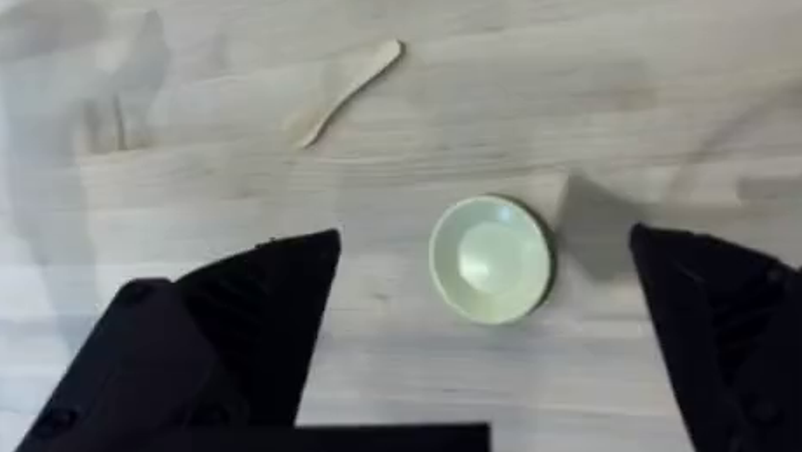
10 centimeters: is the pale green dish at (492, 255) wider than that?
No.
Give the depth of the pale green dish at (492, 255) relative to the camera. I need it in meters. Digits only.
0.397
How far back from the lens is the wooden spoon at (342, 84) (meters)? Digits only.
0.436
